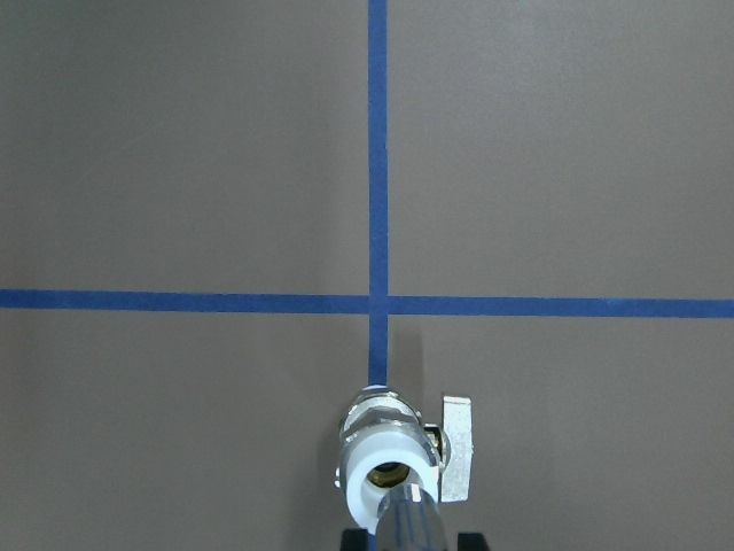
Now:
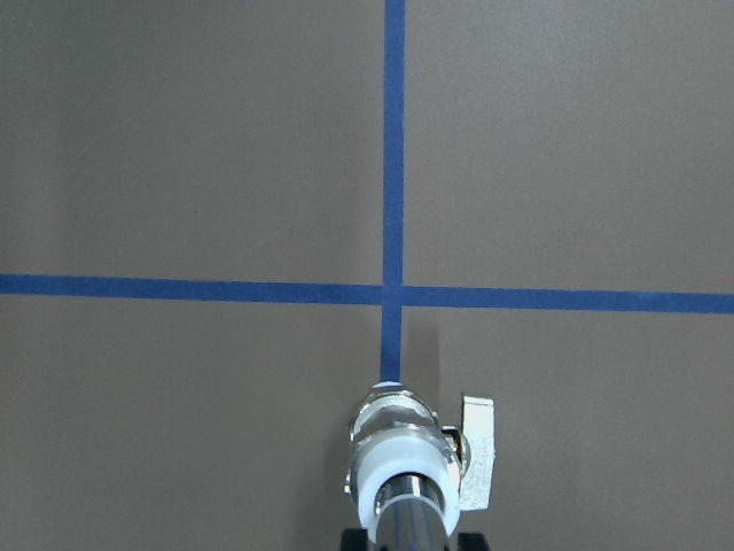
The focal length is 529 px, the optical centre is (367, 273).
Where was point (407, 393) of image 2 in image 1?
[393, 394]
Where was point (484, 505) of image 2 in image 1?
[464, 497]
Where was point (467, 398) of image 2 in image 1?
[446, 398]
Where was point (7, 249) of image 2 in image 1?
[17, 266]
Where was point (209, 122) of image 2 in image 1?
[206, 145]
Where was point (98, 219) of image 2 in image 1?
[102, 237]
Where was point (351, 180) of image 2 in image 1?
[339, 198]
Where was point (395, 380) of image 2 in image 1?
[382, 383]
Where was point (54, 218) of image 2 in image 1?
[61, 236]
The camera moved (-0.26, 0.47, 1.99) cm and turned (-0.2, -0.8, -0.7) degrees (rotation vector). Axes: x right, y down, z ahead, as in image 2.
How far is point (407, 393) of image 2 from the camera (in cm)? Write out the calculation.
Same point in image 1: (393, 394)
Lens distortion: small
Corrected for the turn = (393, 394) rotated by (0.2, 0.8, 0.7) degrees = (399, 393)
Parallax in x = 399 − 407 = -8 px, too small to triangulate
Depth ≈ 24.7 cm
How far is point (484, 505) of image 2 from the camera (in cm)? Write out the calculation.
Same point in image 1: (464, 497)
Lens distortion: small
Corrected for the turn = (464, 497) rotated by (0.2, 0.8, 0.7) degrees = (469, 497)
Parallax in x = 469 − 484 = -15 px
Pixels from centre = 469 − 367 = 102 px
Depth = (focal length × move right − pixels from centre × move ahead) / parallax = (529 × (-0.26) − 102 × 1.99) / (-15) = (-137.54 − 202.98) / (-15) = -340.52 / (-15) = 22.7 cm
